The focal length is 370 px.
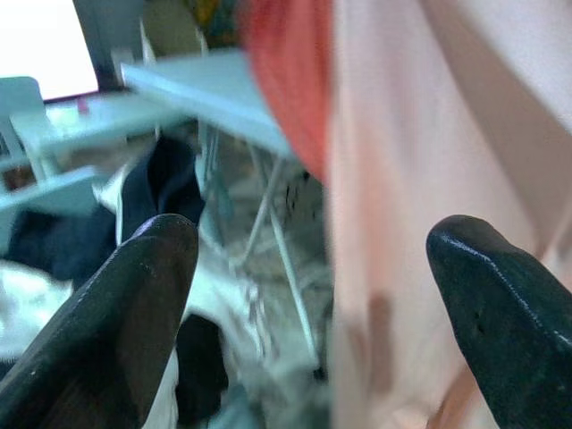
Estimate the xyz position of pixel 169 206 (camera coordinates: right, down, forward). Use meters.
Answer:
(-0.121, -0.009, 0.367)

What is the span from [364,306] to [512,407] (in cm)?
14.3

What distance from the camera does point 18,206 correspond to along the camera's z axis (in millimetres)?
507

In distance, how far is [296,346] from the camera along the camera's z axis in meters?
1.02

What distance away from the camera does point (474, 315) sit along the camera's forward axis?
0.259ft

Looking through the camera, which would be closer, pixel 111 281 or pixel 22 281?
pixel 111 281

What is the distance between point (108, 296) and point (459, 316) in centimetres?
7.6

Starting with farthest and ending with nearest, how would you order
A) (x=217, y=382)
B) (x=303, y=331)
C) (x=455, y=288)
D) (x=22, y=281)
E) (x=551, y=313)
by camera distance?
(x=303, y=331) → (x=217, y=382) → (x=22, y=281) → (x=455, y=288) → (x=551, y=313)

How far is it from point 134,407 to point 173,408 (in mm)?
303

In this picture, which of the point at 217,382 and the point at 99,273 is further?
the point at 217,382

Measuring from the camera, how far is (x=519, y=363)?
6.5 cm

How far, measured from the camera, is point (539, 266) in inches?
2.80

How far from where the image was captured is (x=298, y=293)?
3.352ft

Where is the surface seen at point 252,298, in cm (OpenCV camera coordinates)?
(-4.1, 9.5, 41.2)

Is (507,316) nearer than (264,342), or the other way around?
(507,316)

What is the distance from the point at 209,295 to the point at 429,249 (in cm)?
31.3

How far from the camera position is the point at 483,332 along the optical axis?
76mm

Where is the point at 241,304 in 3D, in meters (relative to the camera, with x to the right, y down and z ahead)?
(-0.051, 0.098, 0.399)

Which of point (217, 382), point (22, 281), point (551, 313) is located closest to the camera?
point (551, 313)

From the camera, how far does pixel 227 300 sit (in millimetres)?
388

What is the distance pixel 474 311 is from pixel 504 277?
0.54 inches

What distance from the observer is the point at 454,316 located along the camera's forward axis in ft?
0.29
